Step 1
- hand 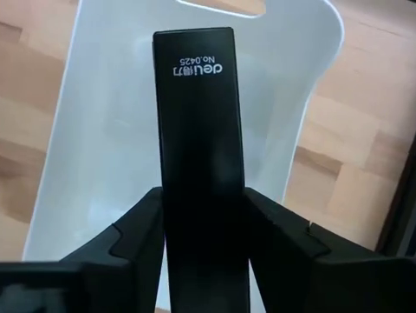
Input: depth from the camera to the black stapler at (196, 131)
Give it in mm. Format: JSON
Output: {"estimate_mm": 99}
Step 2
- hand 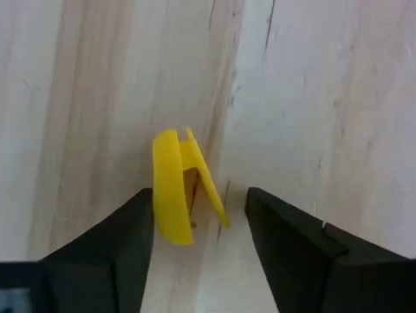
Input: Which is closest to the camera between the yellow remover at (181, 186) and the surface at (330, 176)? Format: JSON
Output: {"estimate": "yellow remover at (181, 186)"}
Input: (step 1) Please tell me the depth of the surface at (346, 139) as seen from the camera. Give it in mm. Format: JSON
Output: {"estimate_mm": 240}
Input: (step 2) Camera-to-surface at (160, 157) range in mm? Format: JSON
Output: {"estimate_mm": 92}
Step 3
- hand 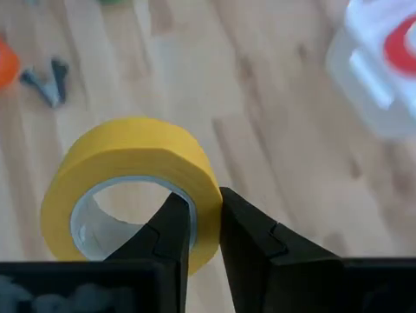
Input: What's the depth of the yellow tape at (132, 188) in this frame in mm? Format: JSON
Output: {"estimate_mm": 313}
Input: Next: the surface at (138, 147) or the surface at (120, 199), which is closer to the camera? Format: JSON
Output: {"estimate": "surface at (138, 147)"}
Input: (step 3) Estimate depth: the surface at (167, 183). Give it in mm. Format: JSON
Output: {"estimate_mm": 90}
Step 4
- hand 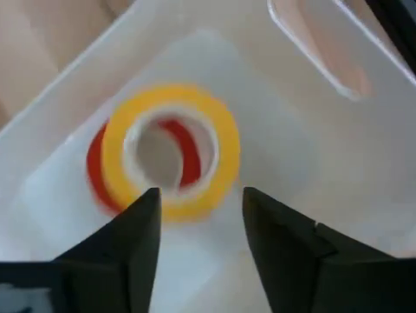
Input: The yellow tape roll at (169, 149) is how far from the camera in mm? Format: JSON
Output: {"estimate_mm": 173}
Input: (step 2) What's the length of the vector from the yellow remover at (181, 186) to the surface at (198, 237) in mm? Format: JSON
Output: {"estimate_mm": 29}
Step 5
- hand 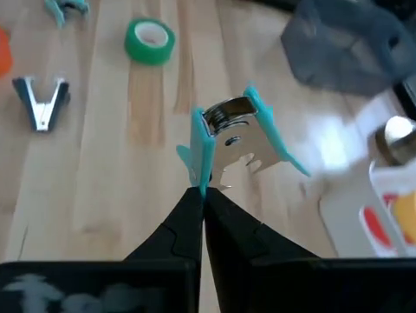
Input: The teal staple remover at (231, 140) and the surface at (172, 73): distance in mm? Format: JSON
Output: {"estimate_mm": 268}
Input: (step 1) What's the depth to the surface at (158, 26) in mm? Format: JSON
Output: {"estimate_mm": 220}
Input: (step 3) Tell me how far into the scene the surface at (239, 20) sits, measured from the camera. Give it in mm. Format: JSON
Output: {"estimate_mm": 348}
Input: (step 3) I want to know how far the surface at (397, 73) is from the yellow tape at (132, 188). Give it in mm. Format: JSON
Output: {"estimate_mm": 311}
